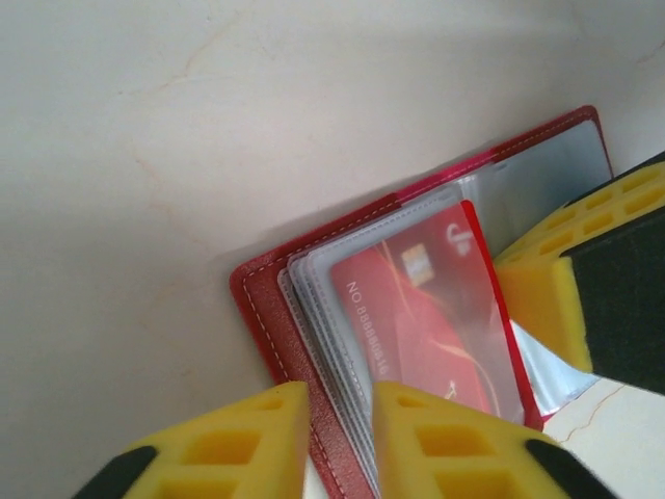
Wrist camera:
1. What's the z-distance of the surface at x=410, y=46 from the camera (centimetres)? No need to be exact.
13
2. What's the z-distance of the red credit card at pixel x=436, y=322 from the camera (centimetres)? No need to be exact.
12
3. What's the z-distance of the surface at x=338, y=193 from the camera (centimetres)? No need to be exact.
12
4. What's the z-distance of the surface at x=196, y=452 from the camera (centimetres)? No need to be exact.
6
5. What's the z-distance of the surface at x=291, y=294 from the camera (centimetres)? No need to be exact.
11
